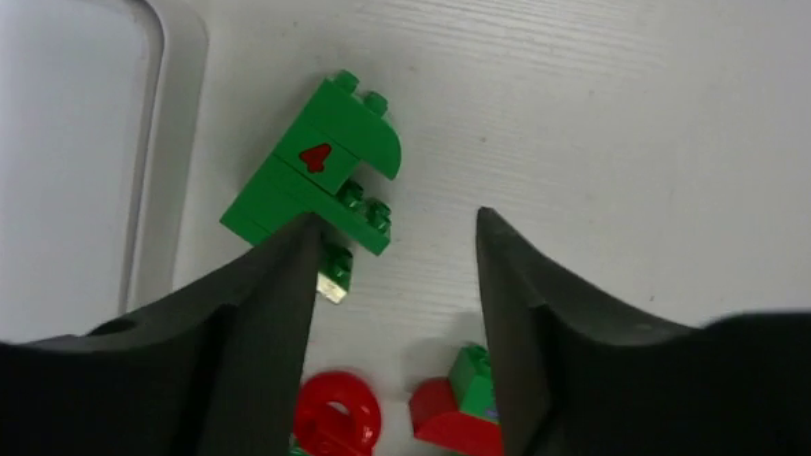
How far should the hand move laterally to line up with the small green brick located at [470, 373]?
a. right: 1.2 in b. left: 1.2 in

a.

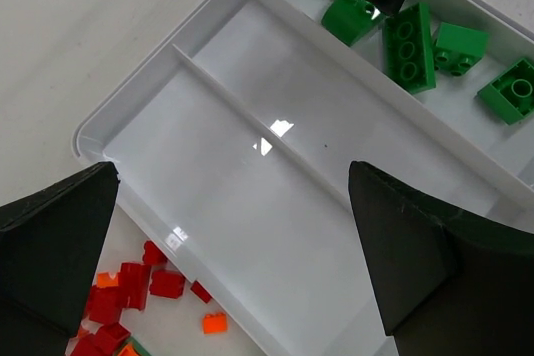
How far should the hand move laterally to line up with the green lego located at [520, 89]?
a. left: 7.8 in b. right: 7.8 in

b.

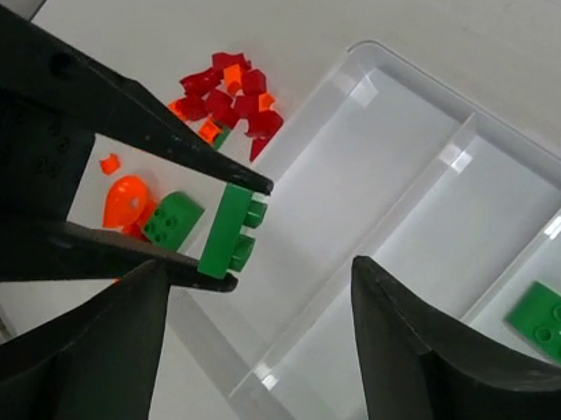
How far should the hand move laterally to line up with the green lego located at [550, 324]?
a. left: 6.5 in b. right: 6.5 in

b.

